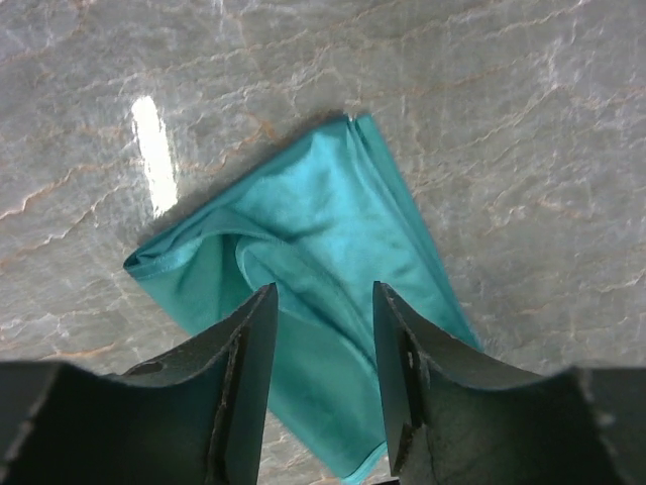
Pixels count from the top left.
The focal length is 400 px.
Of the two, the spot at pixel (x=82, y=57) and the spot at pixel (x=298, y=238), which is closest to the camera?
Answer: the spot at pixel (x=82, y=57)
Of the two, the spot at pixel (x=211, y=218) and the spot at pixel (x=591, y=167), which is closest to the camera?
Answer: the spot at pixel (x=211, y=218)
Of the two, the spot at pixel (x=267, y=152) and the spot at pixel (x=512, y=230), which is closest to the camera?
Answer: the spot at pixel (x=267, y=152)
Give me the depth of the spot at pixel (x=30, y=373). Report lengths in millimeters.
Answer: 33 millimetres
